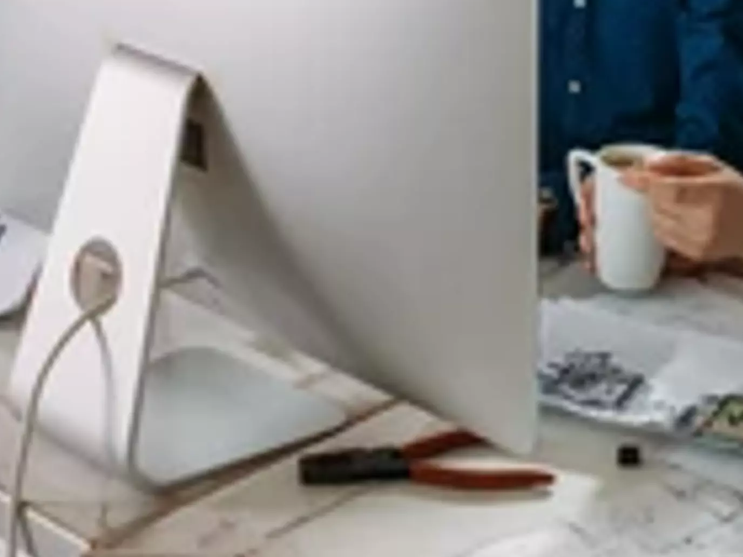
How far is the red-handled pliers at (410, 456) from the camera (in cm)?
116.3
